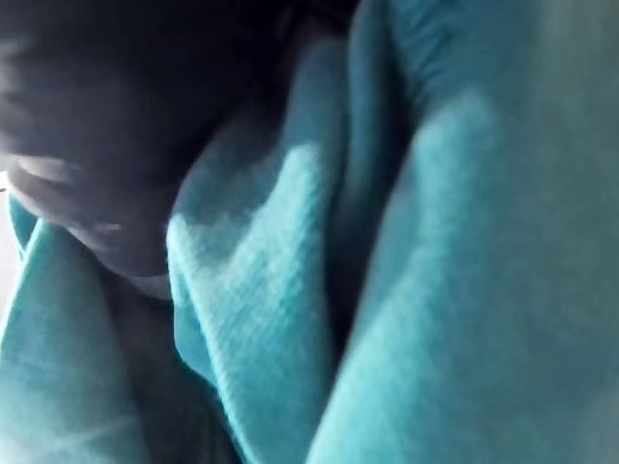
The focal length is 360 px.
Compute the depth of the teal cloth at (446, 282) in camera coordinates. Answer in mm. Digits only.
42
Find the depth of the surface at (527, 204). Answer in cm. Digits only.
4.3
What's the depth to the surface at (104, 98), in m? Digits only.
0.062
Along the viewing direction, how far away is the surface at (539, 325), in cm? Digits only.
4.4
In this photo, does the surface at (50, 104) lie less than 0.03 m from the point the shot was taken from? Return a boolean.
False
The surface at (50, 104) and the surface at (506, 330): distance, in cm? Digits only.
7.8
